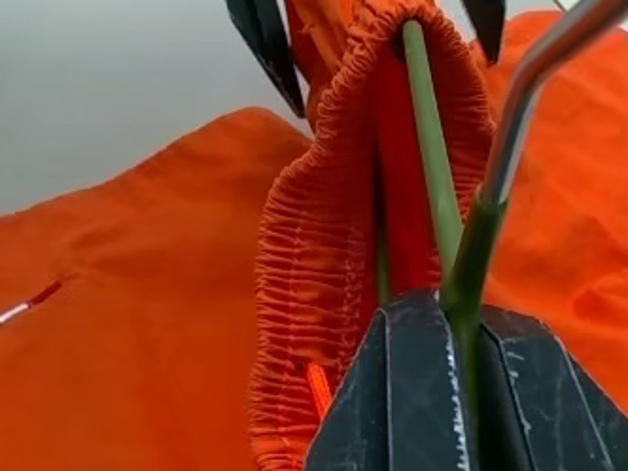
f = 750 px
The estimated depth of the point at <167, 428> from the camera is 9.3 inches.
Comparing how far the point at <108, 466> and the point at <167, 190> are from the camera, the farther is the point at <167, 190>.
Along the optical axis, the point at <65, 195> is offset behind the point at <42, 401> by 2.8 inches.
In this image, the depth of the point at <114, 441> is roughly 9.2 inches.
